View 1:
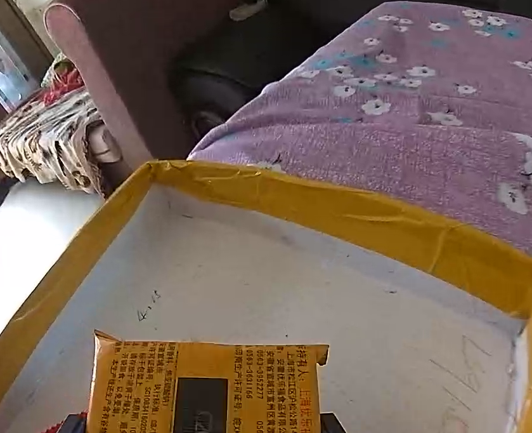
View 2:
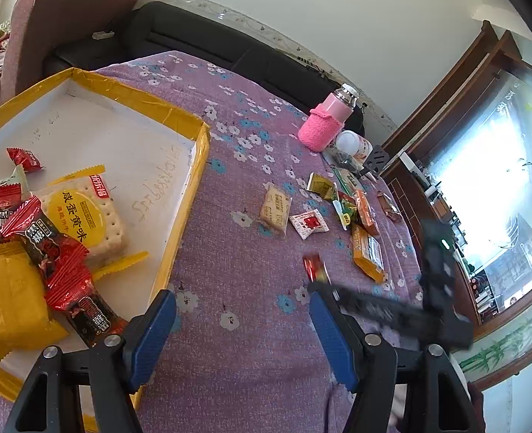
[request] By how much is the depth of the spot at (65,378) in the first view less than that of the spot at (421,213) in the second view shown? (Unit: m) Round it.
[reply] 0.92 m.
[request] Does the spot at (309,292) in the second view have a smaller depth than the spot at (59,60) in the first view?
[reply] Yes.
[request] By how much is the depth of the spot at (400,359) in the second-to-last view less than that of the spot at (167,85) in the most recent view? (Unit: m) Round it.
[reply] 0.20 m.
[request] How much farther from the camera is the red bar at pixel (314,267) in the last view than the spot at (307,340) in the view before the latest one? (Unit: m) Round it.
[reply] 0.09 m.
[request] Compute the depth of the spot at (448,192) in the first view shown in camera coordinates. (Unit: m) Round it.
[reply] 0.21 m.
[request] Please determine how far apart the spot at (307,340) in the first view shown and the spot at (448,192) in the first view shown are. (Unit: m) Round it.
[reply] 0.12 m.
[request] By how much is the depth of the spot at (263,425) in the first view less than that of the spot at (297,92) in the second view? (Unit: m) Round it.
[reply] 1.30 m.
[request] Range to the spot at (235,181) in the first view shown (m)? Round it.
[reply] 0.20 m.
